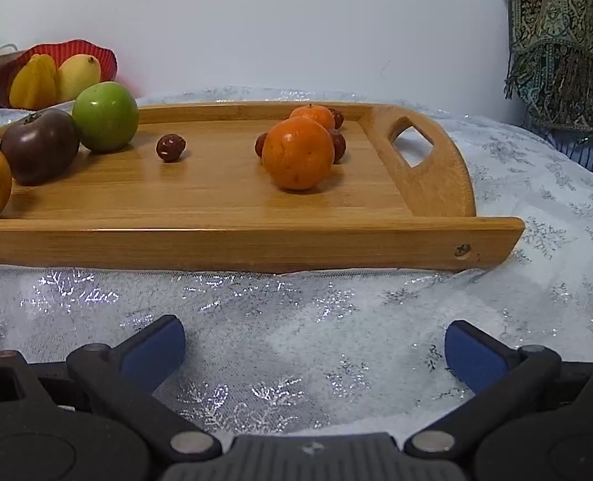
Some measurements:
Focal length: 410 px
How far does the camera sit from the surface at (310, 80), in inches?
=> approximately 27.6 inches
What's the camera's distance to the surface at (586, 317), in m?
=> approximately 0.160 metres
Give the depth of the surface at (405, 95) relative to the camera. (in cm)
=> approximately 70.6 centimetres
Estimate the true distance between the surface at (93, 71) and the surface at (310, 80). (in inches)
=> approximately 14.8 inches
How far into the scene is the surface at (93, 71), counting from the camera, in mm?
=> approximately 525 millimetres
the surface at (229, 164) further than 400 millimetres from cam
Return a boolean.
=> false
